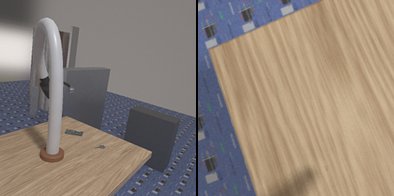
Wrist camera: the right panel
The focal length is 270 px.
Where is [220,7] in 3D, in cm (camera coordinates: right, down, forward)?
(-33.7, -40.0, 121.0)

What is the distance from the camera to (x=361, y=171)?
17.0 cm

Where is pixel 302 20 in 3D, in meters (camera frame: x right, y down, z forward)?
(0.004, -0.054, 0.187)

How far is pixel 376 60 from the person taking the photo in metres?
0.17

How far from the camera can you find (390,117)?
17.0 cm

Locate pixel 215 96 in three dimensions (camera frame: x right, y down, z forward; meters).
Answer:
(-0.347, -0.006, 1.171)

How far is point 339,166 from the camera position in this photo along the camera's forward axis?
17.3 cm

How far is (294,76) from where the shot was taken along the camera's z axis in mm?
184

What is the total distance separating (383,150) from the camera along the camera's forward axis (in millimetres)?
168

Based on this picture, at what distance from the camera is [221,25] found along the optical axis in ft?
3.94

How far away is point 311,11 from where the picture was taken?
18.7 centimetres

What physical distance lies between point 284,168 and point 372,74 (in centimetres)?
8.5

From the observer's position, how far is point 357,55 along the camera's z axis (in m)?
0.18
